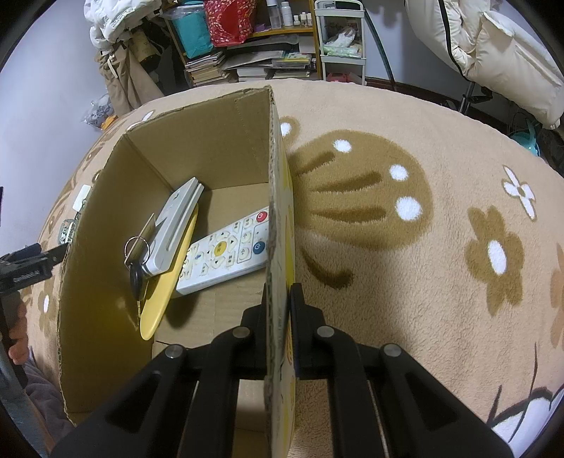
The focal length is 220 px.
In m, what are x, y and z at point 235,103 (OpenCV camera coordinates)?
(-0.034, -0.098, 0.138)

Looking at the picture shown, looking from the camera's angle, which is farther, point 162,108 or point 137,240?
point 162,108

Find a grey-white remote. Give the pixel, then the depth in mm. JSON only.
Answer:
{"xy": [175, 229], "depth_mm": 167}

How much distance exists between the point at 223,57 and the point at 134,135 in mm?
1063

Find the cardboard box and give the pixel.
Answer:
(278,197)

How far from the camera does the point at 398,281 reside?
0.519 ft

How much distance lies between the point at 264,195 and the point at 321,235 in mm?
73

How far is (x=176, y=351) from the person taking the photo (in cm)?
6.5

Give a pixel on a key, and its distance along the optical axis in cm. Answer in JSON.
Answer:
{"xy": [135, 271], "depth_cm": 14.0}

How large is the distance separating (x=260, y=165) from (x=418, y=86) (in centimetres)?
132.8

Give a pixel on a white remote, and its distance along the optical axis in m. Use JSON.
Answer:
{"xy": [225, 252], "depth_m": 0.137}

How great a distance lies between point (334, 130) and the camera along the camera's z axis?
0.250 metres

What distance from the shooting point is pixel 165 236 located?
6.15 inches

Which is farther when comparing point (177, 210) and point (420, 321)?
point (177, 210)

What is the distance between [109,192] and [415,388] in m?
0.229

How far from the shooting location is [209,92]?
0.370m

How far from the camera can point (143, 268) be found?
5.66 inches

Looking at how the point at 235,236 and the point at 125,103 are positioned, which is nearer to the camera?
the point at 235,236

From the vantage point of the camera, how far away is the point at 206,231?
20.9cm

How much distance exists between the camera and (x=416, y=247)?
0.167 meters

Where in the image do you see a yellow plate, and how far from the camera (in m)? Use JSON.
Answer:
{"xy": [165, 278], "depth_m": 0.150}

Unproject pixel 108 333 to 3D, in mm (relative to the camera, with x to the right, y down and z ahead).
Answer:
(-139, 81, 121)
